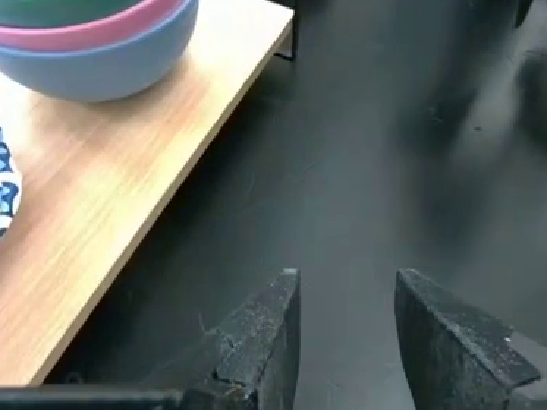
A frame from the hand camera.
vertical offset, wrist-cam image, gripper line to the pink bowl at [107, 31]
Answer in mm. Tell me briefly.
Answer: Should be 57 millimeters up.
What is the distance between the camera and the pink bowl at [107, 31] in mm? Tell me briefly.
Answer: Roughly 231 millimeters.
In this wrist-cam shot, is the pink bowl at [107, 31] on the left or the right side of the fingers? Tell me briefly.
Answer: Left, I think.
